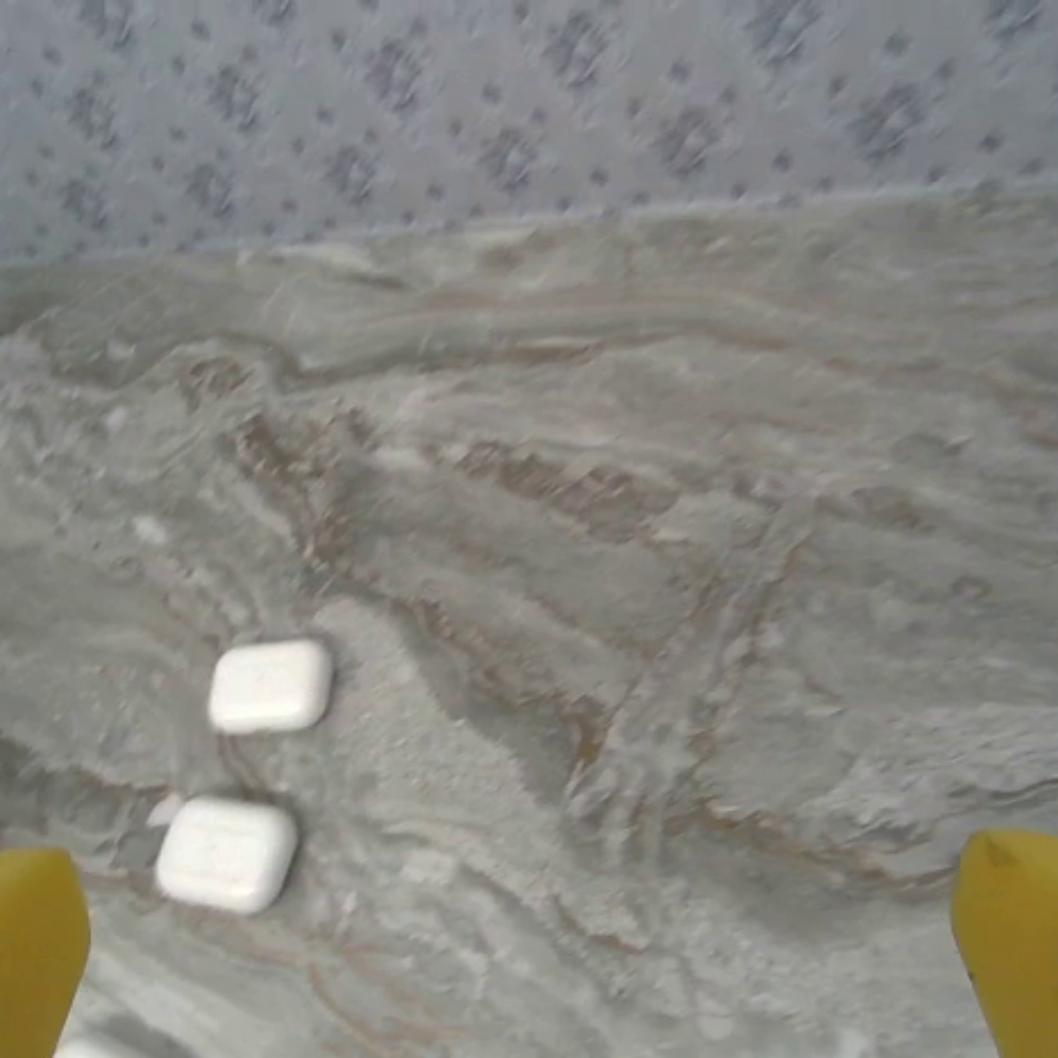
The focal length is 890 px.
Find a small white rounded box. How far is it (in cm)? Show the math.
Location: (225, 852)
Edge pixels: (216, 906), (237, 801)
Size in the image = √((237 − 216)² + (906 − 801)²) = 107 px
True size ≈ 4.3 cm
Distance from the camera = focal length × true size / size in the image = 890 × 4.3 / 107 = 35.8 cm
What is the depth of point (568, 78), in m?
0.530
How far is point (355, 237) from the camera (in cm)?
63.7
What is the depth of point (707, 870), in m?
0.344
